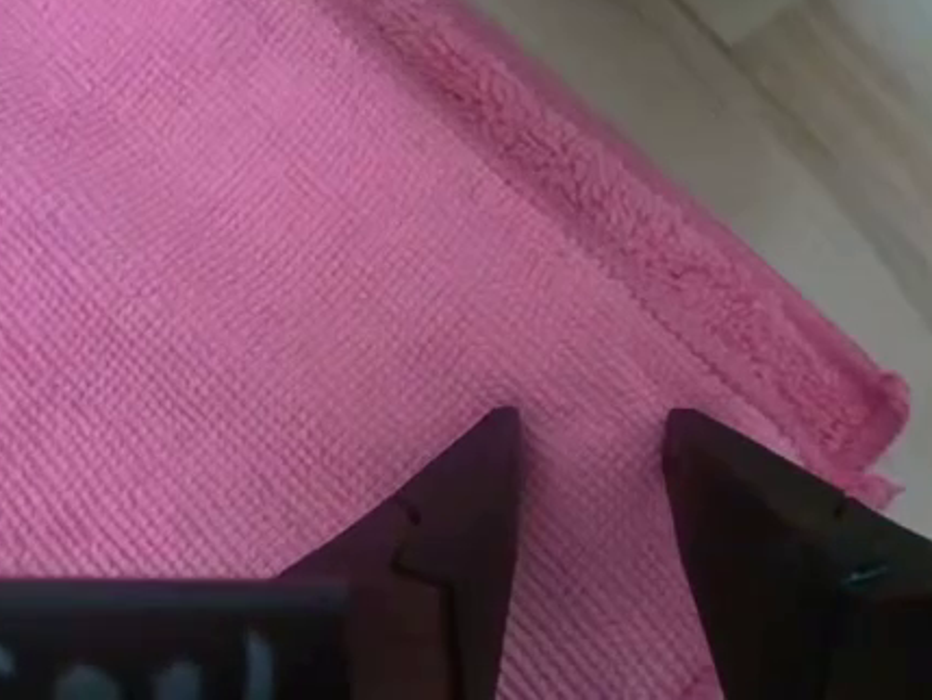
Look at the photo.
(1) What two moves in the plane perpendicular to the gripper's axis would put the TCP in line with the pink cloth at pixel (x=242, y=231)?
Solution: Left: 0.058 m / up: 0.027 m.
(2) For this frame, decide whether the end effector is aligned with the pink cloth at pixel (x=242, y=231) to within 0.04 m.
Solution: No.
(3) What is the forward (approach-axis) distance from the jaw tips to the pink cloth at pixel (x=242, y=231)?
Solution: 0.020 m.
